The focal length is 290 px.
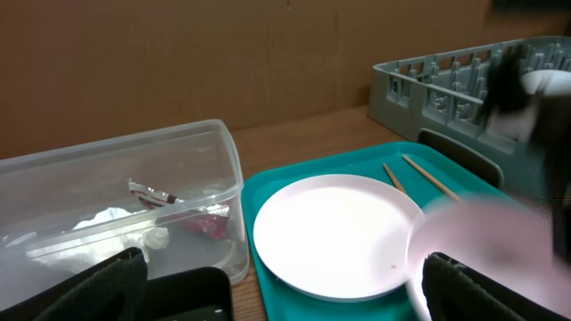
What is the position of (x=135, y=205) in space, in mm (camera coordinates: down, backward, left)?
(61, -402, 211)

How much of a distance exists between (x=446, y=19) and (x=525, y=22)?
0.246m

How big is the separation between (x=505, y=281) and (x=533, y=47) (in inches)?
27.67

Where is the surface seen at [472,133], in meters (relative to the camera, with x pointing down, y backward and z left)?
(-0.039, -0.395, -0.255)

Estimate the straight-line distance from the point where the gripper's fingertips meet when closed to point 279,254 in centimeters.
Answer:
21.8

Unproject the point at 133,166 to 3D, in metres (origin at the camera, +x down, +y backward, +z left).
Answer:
(0.006, -0.379, 0.202)

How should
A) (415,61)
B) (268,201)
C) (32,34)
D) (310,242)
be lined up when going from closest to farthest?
(310,242), (268,201), (32,34), (415,61)

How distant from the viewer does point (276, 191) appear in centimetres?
41.1

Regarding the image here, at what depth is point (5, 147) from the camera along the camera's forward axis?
20.35 inches

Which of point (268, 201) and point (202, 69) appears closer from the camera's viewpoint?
point (268, 201)

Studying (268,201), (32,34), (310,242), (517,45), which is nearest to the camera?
(310,242)

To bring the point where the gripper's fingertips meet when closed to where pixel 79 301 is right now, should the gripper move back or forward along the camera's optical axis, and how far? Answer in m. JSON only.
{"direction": "back", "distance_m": 0.030}

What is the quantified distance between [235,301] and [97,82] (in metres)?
0.461

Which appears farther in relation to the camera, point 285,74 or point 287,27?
point 285,74

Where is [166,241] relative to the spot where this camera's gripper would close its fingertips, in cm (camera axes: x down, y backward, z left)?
(3.4, -15.0, 10.2)

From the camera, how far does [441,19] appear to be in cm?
63.9

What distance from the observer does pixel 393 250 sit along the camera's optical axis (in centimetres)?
29.6

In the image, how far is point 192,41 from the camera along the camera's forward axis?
517 millimetres

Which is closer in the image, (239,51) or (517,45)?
(239,51)

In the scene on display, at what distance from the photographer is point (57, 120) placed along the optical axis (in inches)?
20.43

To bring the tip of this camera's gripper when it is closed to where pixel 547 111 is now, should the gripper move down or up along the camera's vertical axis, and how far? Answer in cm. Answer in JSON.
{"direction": "up", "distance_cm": 6.4}

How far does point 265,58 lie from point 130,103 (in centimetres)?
26.8

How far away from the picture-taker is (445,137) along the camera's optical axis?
43.2 centimetres

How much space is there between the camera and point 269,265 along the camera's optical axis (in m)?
0.281

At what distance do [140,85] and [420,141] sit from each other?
505mm

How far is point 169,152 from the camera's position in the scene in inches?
15.12

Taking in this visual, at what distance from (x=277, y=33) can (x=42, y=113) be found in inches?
17.62
